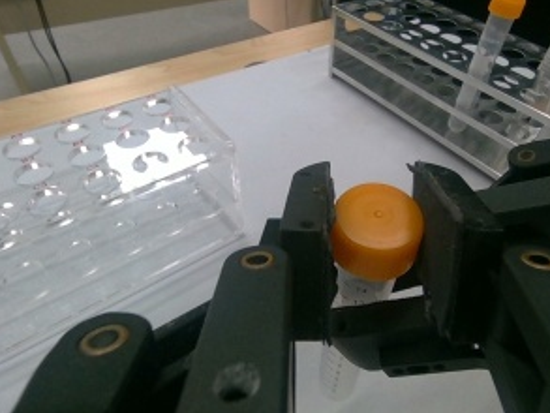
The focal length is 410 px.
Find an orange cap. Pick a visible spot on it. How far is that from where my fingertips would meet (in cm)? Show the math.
Where the fingertips would meet: at (366, 198), depth ≈ 11.2 cm
Orange cap: at (378, 226), depth ≈ 9.1 cm
Forward = object depth − fingertip depth = 9.1 − 11.2 = -2.1 cm
Right of the fingertips ≈ 0.1 cm
Down from the fingertips ≈ 0.6 cm
Distance = √(forward² + right² + down²) = √((-2.1)² + 0.1² + 0.6²) = 2.2 cm
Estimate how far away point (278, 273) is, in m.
0.068
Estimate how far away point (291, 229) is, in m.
0.076
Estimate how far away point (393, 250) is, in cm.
8.8
